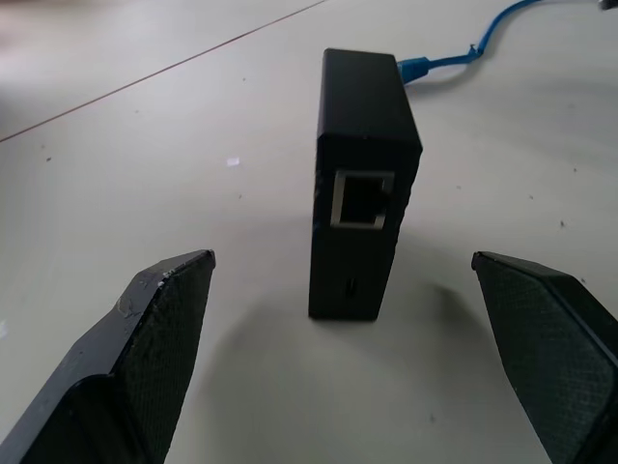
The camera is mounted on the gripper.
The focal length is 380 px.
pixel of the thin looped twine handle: Can't see any thin looped twine handle.
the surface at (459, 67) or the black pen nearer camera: Can't see any black pen.
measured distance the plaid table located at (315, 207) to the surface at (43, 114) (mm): Not in frame.
